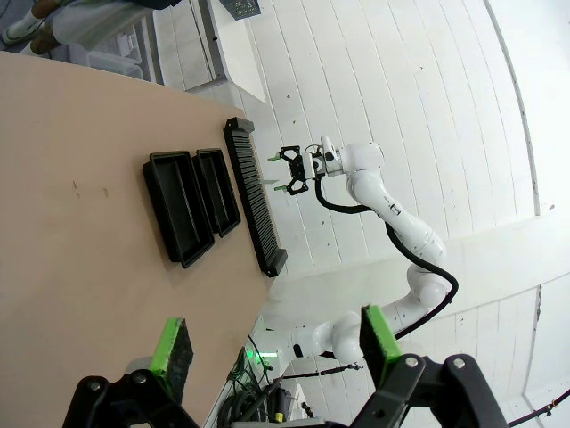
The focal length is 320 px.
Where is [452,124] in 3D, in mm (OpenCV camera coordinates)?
(1107, -619, 1862)

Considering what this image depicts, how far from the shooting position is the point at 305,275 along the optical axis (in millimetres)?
2154

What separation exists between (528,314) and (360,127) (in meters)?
2.001

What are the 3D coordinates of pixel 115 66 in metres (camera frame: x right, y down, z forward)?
(-1.086, -0.976, 1.712)

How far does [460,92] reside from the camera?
180.6 cm

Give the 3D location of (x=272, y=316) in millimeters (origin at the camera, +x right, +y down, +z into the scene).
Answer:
(-87, 686, 2204)

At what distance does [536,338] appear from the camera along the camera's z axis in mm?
2000

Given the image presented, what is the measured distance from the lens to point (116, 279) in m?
0.369

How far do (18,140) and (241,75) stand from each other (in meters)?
1.115

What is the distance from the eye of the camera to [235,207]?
2.537ft

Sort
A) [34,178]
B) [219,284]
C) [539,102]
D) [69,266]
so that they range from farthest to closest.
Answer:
[539,102] > [219,284] > [69,266] > [34,178]

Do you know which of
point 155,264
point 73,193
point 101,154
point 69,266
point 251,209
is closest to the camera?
point 69,266

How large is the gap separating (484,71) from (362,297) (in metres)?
1.772

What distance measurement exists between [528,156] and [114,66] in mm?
2868

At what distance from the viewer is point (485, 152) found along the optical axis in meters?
1.854

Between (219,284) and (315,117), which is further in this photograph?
(315,117)

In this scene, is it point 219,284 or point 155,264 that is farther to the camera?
point 219,284

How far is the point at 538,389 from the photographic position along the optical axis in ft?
6.871

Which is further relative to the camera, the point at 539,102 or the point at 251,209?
the point at 539,102

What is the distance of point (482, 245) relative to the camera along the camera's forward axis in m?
1.924

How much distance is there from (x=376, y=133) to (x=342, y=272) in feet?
3.052

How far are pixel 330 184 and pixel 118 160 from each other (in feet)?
5.591

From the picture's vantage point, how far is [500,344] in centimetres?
207.6
